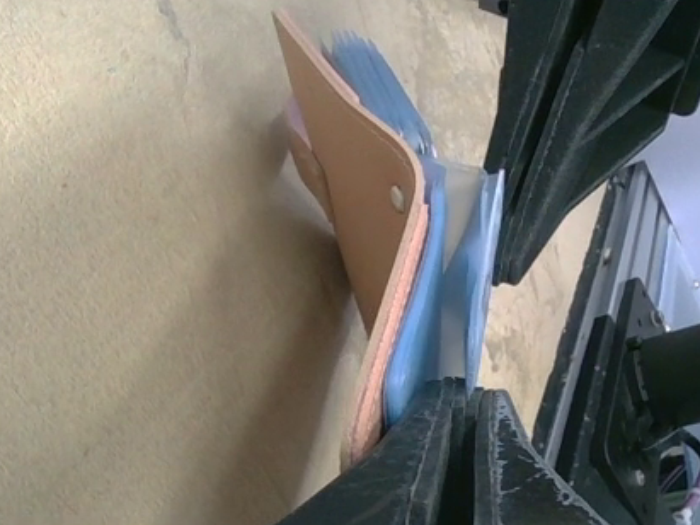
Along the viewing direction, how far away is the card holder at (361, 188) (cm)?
19.0 centimeters or so.
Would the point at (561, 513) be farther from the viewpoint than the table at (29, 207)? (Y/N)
N
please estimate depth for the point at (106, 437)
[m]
The depth is 0.187 meters.
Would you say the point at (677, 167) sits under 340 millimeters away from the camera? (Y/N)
N
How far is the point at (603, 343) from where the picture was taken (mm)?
It's about 454 millimeters away.
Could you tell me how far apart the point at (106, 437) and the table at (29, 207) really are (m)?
0.057 meters
